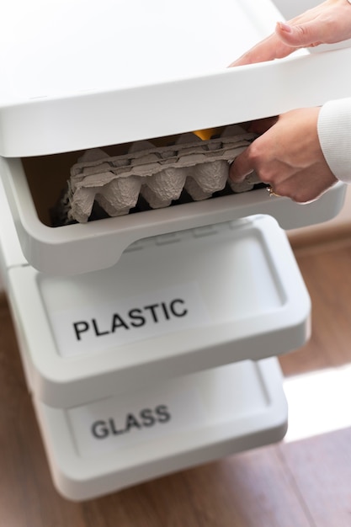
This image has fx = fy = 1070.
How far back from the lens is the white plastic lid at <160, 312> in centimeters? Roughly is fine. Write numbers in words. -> one hundred thirty-five centimetres
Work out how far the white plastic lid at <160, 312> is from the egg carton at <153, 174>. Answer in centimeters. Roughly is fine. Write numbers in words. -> twenty-five centimetres
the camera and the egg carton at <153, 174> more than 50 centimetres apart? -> yes
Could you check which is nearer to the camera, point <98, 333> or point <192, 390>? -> point <98, 333>
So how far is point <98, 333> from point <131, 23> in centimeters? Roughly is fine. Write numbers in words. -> thirty-nine centimetres
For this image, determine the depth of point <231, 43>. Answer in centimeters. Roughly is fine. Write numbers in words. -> one hundred thirty centimetres
